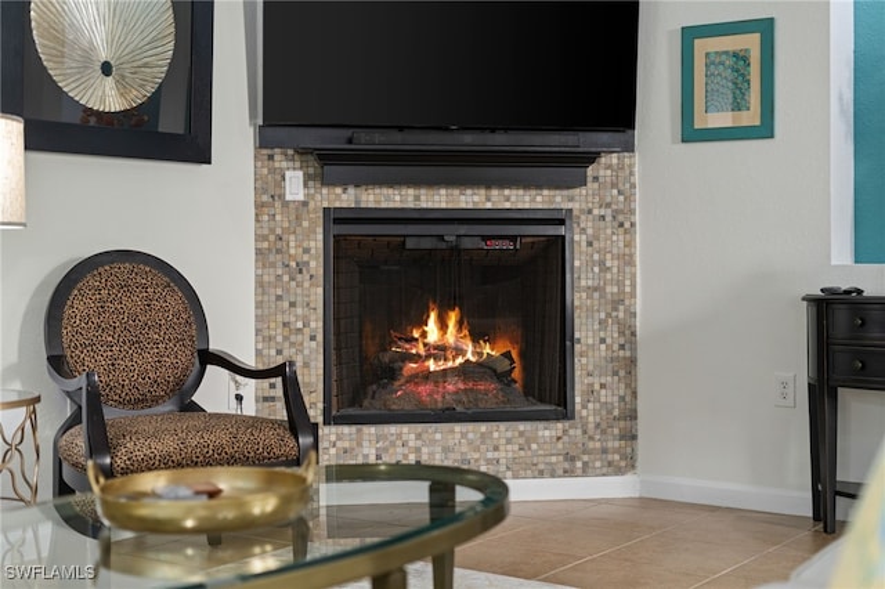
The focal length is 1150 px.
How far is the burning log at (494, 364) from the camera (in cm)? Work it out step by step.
Opposite edges: (475, 363), (516, 363)
True span ≈ 15.9 cm
Span in the image = 516 - 475 = 41 px
Distance from the camera = focal length * true span / span in the image = 1150 * 15.9 / 41 = 446.0 cm
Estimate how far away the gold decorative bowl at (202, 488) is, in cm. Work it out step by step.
Opposite edges: (94, 499), (312, 491)
True span ≈ 35.6 cm
Span in the image = sqrt((312 - 94)^2 + (499 - 491)^2) = 218 px
Distance from the camera = focal length * true span / span in the image = 1150 * 35.6 / 218 = 187.8 cm
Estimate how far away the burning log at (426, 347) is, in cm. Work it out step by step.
Opposite edges: (390, 341), (467, 353)
True span ≈ 30.1 cm
Span in the image = sqrt((467 - 390)^2 + (353 - 341)^2) = 78 px
Distance from the camera = focal length * true span / span in the image = 1150 * 30.1 / 78 = 443.8 cm
